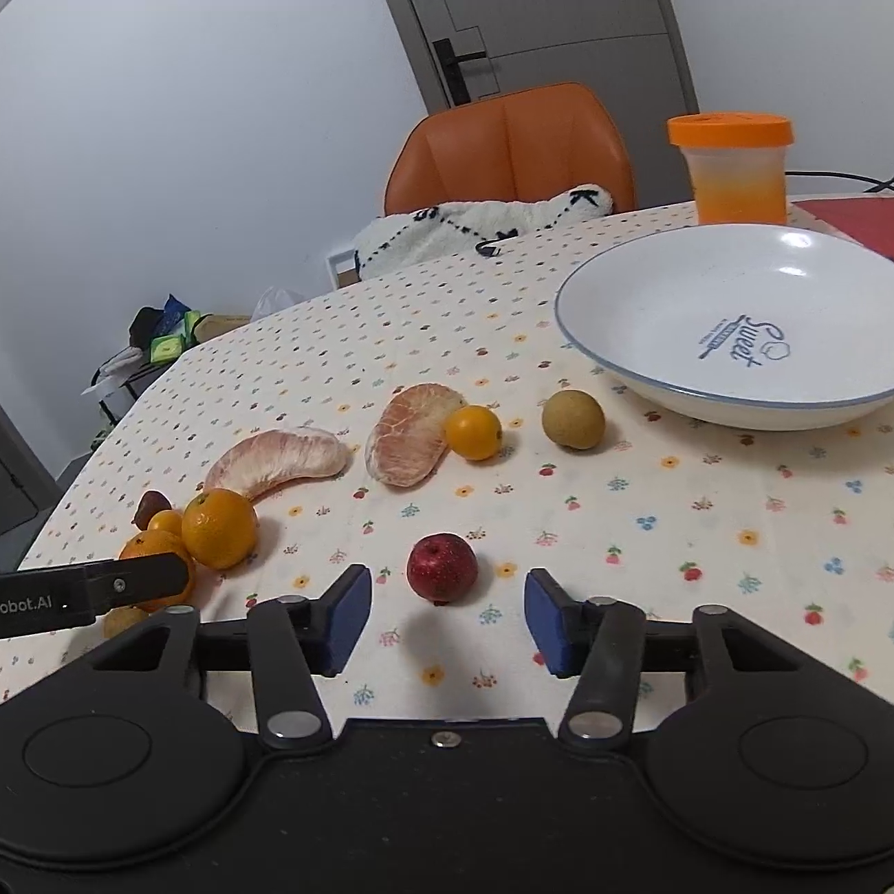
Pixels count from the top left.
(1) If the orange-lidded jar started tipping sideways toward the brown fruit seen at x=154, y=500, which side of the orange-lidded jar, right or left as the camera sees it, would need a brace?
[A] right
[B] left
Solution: B
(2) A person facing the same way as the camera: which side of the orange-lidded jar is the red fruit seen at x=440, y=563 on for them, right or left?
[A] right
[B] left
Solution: B
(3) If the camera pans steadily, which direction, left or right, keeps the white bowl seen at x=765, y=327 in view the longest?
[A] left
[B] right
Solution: B
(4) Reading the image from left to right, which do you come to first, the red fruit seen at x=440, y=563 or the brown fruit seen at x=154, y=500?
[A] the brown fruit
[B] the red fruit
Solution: A
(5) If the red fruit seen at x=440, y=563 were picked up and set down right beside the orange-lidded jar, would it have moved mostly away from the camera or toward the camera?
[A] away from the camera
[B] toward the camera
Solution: A
